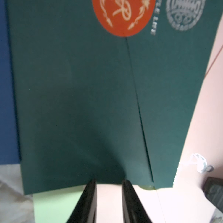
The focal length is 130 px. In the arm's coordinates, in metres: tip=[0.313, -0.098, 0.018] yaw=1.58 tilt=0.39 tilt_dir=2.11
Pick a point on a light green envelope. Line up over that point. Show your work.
Light green envelope: pixel (53, 206)
Going straight down, the gripper lands at: (109, 182)
Error right in the picture ≈ -0.042 m
Error up in the picture ≈ -0.013 m
Picture right, in the arm's axes = (cos(yaw), sin(yaw)) = (cos(1.58), sin(1.58)) = (-0.009, 1.000)
Picture up, in the arm's axes = (-sin(yaw), cos(yaw)) = (-1.000, -0.009)
Move = error right * picture right + error up * picture up = -0.042 * (-0.009, 1.000) + (-0.013) * (-1.000, -0.009) = (0.013, -0.042) m
Goal = tip + move = (0.313, -0.098) + (0.013, -0.042) = (0.326, -0.140) m
Distance to move = sqrt(0.013^2 + (-0.042)^2) = 0.044 m
Lined up already (within 0.02 m)? 0.044 >= 0.02, so no
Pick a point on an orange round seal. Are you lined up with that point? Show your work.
Orange round seal: pixel (123, 17)
Going straight down, the gripper lands at: (109, 182)
Error right in the picture ≈ 0.008 m
Error up in the picture ≈ 0.105 m
Picture right, in the arm's axes = (cos(yaw), sin(yaw)) = (cos(1.58), sin(1.58)) = (-0.009, 1.000)
Picture up, in the arm's axes = (-sin(yaw), cos(yaw)) = (-1.000, -0.009)
Move = error right * picture right + error up * picture up = 0.008 * (-0.009, 1.000) + 0.105 * (-1.000, -0.009) = (-0.105, 0.007) m
Goal = tip + move = (0.313, -0.098) + (-0.105, 0.007) = (0.208, -0.091) m
Distance to move = sqrt((-0.105)^2 + 0.007^2) = 0.105 m
Lined up (within 0.02 m)? 0.105 >= 0.02, so no
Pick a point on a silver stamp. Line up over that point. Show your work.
Silver stamp: pixel (185, 13)
Going straight down, the gripper lands at: (109, 182)
Error right in the picture ≈ 0.047 m
Error up in the picture ≈ 0.111 m
Picture right, in the arm's axes = (cos(yaw), sin(yaw)) = (cos(1.58), sin(1.58)) = (-0.009, 1.000)
Picture up, in the arm's axes = (-sin(yaw), cos(yaw)) = (-1.000, -0.009)
Move = error right * picture right + error up * picture up = 0.047 * (-0.009, 1.000) + 0.111 * (-1.000, -0.009) = (-0.111, 0.046) m
Goal = tip + move = (0.313, -0.098) + (-0.111, 0.046) = (0.202, -0.052) m
Distance to move = sqrt((-0.111)^2 + 0.046^2) = 0.120 m
Lined up already (within 0.02 m)? 0.120 >= 0.02, so no
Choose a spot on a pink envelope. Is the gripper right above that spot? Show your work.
Pink envelope: pixel (203, 125)
Going straight down, the gripper lands at: (109, 182)
Error right in the picture ≈ 0.085 m
Error up in the picture ≈ 0.037 m
Picture right, in the arm's axes = (cos(yaw), sin(yaw)) = (cos(1.58), sin(1.58)) = (-0.009, 1.000)
Picture up, in the arm's axes = (-sin(yaw), cos(yaw)) = (-1.000, -0.009)
Move = error right * picture right + error up * picture up = 0.085 * (-0.009, 1.000) + 0.037 * (-1.000, -0.009) = (-0.038, 0.085) m
Goal = tip + move = (0.313, -0.098) + (-0.038, 0.085) = (0.275, -0.013) m
Distance to move = sqrt((-0.038)^2 + 0.085^2) = 0.093 m
Lined up (within 0.02 m)? 0.093 >= 0.02, so no
